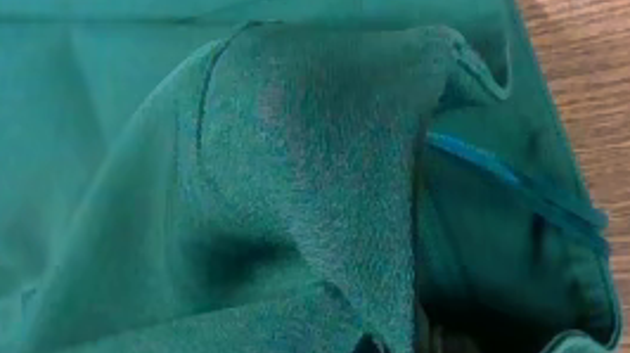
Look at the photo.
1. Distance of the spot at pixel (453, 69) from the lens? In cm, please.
Looks like 19.3cm.
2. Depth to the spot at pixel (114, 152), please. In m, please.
About 0.260m from the camera.
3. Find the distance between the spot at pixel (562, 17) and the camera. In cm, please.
Around 18.6cm.
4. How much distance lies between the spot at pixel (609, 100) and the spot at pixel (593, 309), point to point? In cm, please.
They're about 5.3cm apart.
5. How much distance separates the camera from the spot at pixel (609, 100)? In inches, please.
Depth: 7.2in.
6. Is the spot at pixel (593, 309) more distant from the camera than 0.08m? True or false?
True
